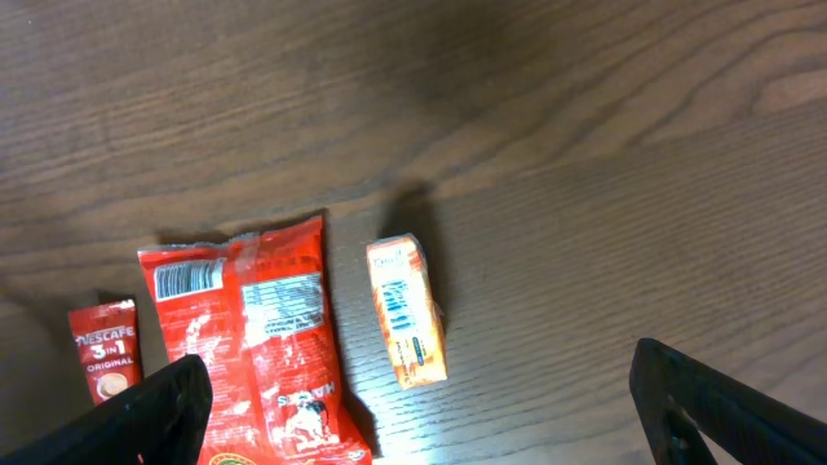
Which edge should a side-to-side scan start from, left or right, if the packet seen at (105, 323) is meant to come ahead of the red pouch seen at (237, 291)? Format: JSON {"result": "left"}
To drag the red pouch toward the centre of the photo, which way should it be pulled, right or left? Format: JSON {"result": "right"}
